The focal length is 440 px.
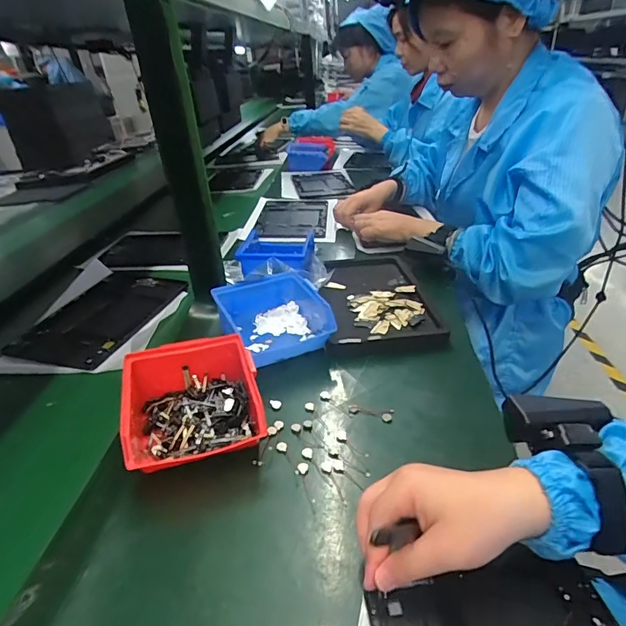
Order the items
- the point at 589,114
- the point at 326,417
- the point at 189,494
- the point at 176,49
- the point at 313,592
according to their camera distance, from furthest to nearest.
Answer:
the point at 589,114 > the point at 176,49 > the point at 326,417 > the point at 189,494 > the point at 313,592

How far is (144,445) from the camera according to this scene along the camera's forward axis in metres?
0.425

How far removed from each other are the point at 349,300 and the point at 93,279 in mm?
449

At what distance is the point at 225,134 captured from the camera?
1758 mm

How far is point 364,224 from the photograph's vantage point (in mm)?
808

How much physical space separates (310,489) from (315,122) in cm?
145.1

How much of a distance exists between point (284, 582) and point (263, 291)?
0.365m

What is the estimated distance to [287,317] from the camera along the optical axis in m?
0.608

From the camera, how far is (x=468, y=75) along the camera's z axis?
2.330 ft

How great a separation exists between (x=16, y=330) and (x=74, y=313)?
43.6cm

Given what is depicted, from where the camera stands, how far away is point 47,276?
983mm

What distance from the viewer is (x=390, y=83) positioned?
1.554m

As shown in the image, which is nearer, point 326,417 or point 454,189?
point 326,417

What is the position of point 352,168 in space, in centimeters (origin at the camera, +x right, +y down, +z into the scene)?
(11.7, -43.1, 131.3)

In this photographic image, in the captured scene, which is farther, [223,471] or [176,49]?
[176,49]

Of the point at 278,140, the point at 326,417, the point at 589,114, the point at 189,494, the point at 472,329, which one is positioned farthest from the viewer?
the point at 278,140

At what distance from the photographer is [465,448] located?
0.417 meters

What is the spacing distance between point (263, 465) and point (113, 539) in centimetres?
13.3

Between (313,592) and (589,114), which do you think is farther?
(589,114)

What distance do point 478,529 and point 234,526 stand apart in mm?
193

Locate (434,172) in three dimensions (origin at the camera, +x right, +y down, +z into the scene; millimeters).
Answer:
(265, -306, 959)

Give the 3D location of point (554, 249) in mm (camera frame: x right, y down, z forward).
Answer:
(338, -89, 619)

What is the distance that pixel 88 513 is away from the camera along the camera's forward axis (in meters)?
0.374
